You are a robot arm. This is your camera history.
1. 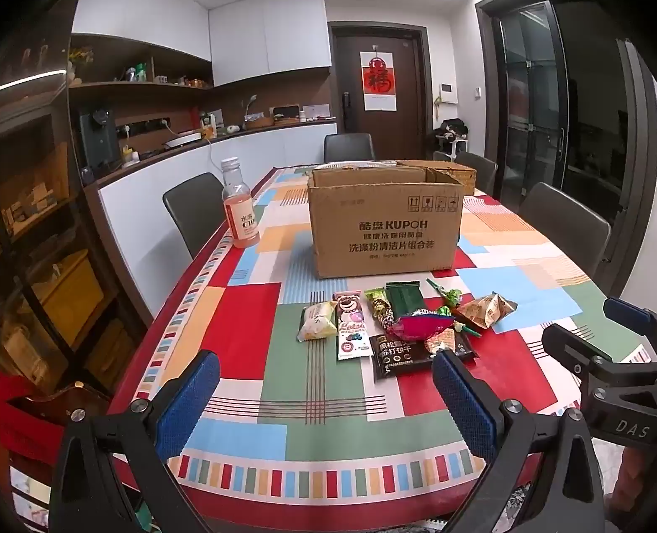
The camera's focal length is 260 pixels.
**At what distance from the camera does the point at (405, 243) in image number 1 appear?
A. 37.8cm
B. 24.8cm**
A.

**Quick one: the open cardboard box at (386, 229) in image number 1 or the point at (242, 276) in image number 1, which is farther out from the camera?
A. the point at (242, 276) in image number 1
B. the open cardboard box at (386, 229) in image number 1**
A.

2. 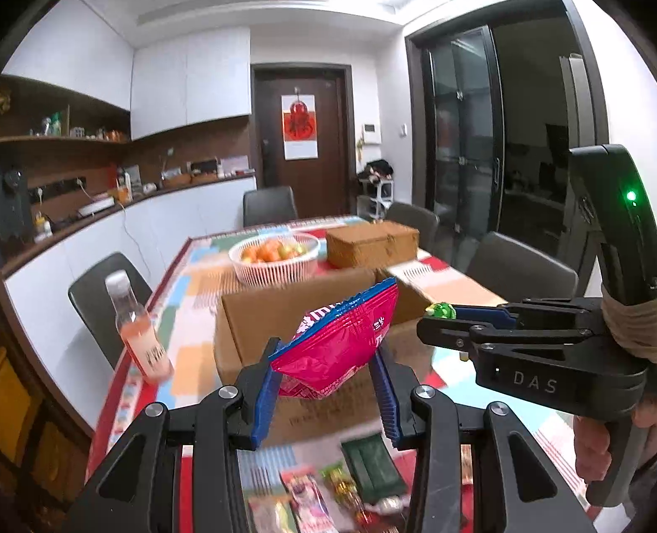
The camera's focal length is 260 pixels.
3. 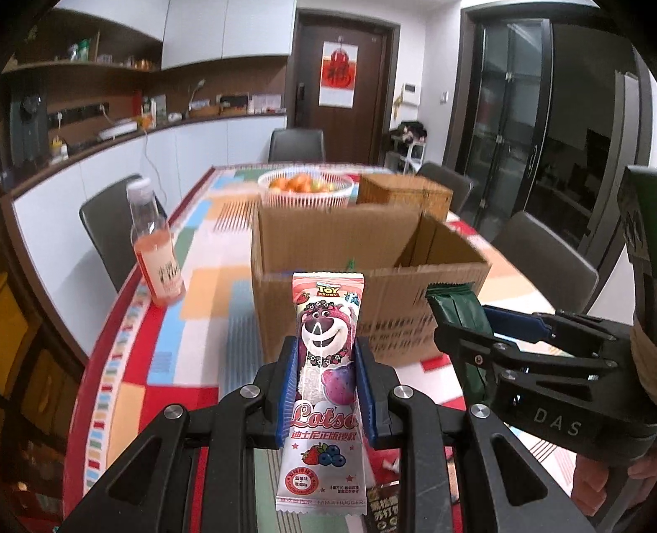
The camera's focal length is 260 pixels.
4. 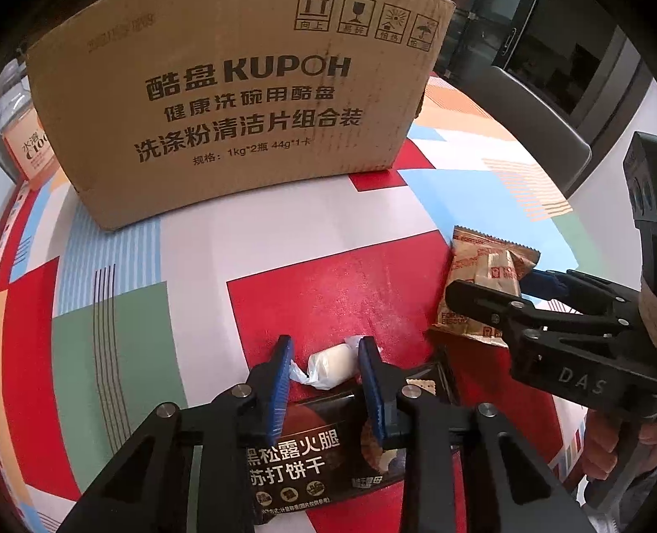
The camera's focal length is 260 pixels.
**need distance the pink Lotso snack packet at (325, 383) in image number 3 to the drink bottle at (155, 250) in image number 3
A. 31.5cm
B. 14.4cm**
A.

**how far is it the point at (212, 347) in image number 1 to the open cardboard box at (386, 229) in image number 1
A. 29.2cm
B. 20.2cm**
A.

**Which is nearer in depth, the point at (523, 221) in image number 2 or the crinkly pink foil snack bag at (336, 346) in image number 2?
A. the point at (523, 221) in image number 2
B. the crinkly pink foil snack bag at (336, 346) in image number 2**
B.

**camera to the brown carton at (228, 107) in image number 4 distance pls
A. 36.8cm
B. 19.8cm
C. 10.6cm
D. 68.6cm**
C.

